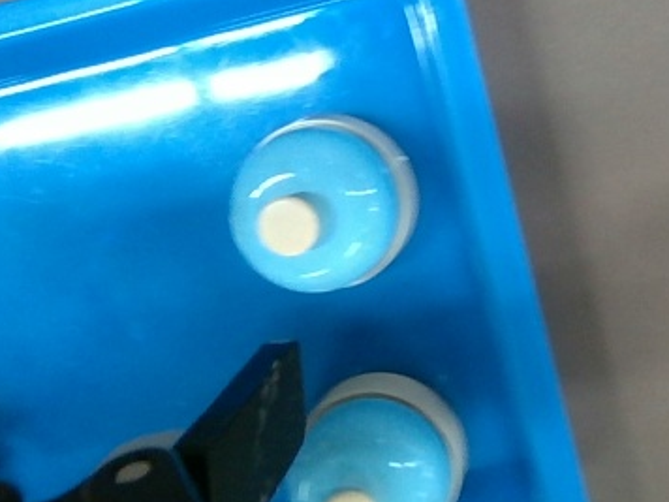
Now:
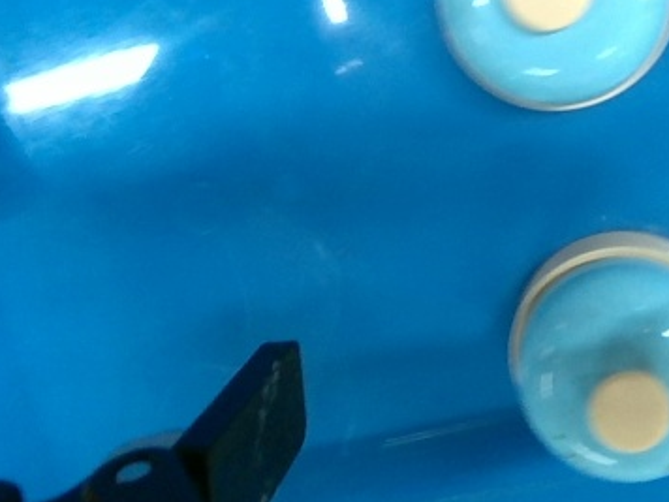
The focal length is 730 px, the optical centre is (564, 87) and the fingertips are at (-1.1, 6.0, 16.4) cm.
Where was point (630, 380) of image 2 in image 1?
[351, 494]
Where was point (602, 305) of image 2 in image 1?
[341, 435]
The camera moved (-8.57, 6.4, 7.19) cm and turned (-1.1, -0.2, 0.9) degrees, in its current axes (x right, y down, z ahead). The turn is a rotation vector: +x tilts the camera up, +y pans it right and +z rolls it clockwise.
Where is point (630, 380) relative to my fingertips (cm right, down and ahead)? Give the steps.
In image 1: (351, 494)
Lens distortion: small
Without the rotation = (351, 494) rotated by (1.1, 0.2, -0.9) degrees = (362, 479)
Disparity in x = 362 − 630 = -268 px
Pixels from centre = 362 − 564 = -202 px
Depth = (focal length × move right − pixels from centre × move ahead) / disparity = (730 × (-8.57) − (-202) × 7.19) / (-268) = (-6256.1 − (-1452.38)) / (-268) = -4803.72 / (-268) = 17.9 cm
Right of the camera = (x − centre x) × depth / focal length = (630 − 564) × 17.9 / 730 = 1.6 cm
Down from the camera = (y − centre y) × depth / focal length = (380 − 87) × 17.9 / 730 = 7.2 cm
From the fingertips = (right, down, depth) − fingertips = (1.6, 7.2, 17.9) − (-1.1, 6.0, 16.4) = (2.7, 1.2, 1.5) cm
Between the fingers? maybe
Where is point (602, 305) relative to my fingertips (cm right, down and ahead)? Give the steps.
In image 1: (341, 435)
Lens distortion: small
Without the rotation = (341, 435) rotated by (1.1, 0.2, -0.9) degrees = (351, 421)
Disparity in x = 351 − 602 = -251 px
Pixels from centre = 351 − 564 = -213 px
Depth = (focal length × move right − pixels from centre × move ahead) / disparity = (730 × (-8.57) − (-213) × 7.19) / (-251) = (-6256.1 − (-1531.47)) / (-251) = -4724.63 / (-251) = 18.8 cm
Right of the camera = (x − centre x) × depth / focal length = (602 − 564) × 18.8 / 730 = 1.0 cm
Down from the camera = (y − centre y) × depth / focal length = (305 − 87) × 18.8 / 730 = 5.6 cm
From the fingertips = (right, down, depth) − fingertips = (1.0, 5.6, 18.8) − (-1.1, 6.0, 16.4) = (2.1, -0.4, 2.4) cm
Between the fingers? no
